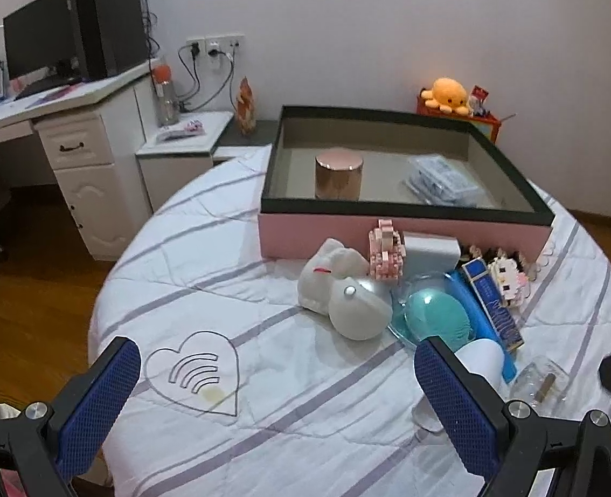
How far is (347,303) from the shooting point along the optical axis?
0.205m

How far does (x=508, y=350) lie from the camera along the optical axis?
0.205 metres

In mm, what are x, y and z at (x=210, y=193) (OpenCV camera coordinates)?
(-105, -62, 356)

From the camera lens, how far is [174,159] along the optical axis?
42.98 inches

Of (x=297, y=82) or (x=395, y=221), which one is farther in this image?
(x=297, y=82)

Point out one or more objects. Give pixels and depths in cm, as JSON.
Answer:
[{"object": "round tabletop", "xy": [283, 482], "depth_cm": 14.9}]

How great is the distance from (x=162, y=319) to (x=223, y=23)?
1314 mm

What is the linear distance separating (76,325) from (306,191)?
3.688ft

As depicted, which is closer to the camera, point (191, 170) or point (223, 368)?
point (223, 368)

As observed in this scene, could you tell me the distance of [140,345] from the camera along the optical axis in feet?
0.685

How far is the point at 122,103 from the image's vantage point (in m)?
0.937

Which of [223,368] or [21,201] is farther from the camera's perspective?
[21,201]

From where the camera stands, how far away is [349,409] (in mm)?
185

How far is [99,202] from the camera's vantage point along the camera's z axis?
1049 mm

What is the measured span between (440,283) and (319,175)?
0.148 metres

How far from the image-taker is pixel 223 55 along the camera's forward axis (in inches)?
46.36

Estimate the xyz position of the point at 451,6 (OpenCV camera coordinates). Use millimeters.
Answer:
(632, -979, 999)

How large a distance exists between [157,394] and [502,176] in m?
0.416
